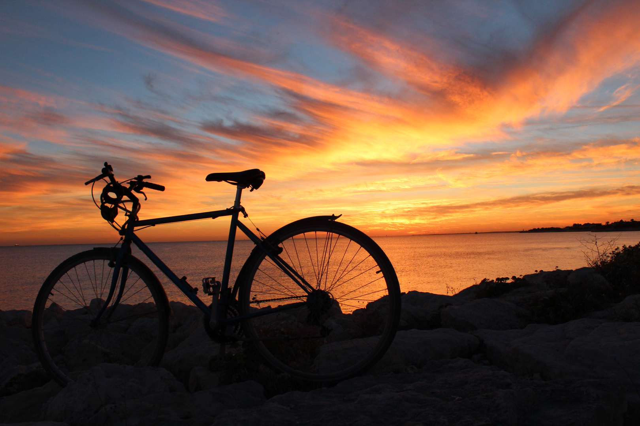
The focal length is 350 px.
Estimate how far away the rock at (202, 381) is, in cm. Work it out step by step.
Endpoints: (188, 379), (219, 379)
Real size ≈ 29.1 cm
Apparent size = 219 - 188 = 31 px
Distance = focal length · real size / apparent size = 350 · 29.1 / 31 = 328.5 cm
